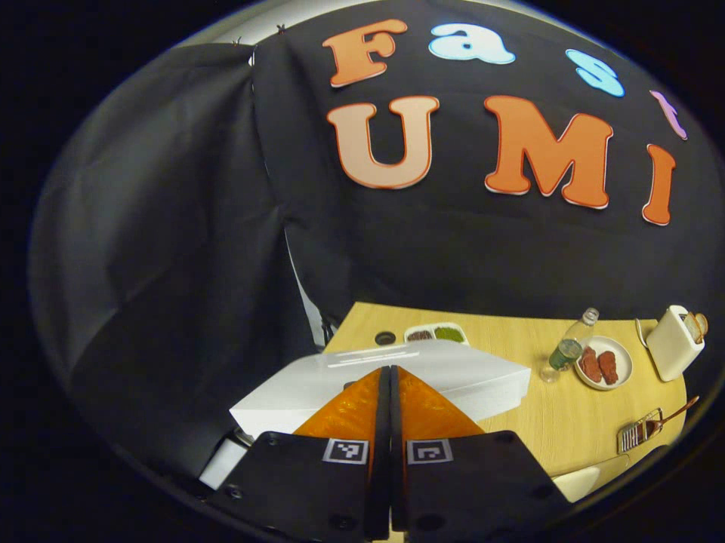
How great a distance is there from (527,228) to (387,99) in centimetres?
52.2

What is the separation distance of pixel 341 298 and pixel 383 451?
0.977m

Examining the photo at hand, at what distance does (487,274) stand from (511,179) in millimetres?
296

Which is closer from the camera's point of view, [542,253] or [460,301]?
[542,253]

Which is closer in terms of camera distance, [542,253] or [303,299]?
[542,253]

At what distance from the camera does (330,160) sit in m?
0.703

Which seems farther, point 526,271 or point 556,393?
point 526,271

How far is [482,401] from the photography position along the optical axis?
0.151 m

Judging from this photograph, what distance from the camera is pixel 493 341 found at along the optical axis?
535 mm

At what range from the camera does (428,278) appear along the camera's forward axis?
0.698 m

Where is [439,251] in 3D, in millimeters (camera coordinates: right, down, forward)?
(210, -63, 631)

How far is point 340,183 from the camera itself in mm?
735

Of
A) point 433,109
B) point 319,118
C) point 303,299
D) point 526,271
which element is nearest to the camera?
point 433,109

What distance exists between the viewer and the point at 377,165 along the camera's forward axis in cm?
60.6

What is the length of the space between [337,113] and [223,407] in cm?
118.3

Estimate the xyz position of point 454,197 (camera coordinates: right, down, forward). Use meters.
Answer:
(0.221, -0.210, 0.535)

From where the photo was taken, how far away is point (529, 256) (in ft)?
1.645

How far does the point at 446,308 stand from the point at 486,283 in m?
0.169

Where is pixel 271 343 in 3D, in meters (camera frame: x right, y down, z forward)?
(-0.401, 0.349, 0.950)

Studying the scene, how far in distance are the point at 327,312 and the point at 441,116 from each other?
1000 mm

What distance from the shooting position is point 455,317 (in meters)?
0.664

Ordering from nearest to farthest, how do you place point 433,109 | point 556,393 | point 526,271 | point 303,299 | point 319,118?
point 556,393 < point 433,109 < point 526,271 < point 319,118 < point 303,299

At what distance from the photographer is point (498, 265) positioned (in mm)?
556
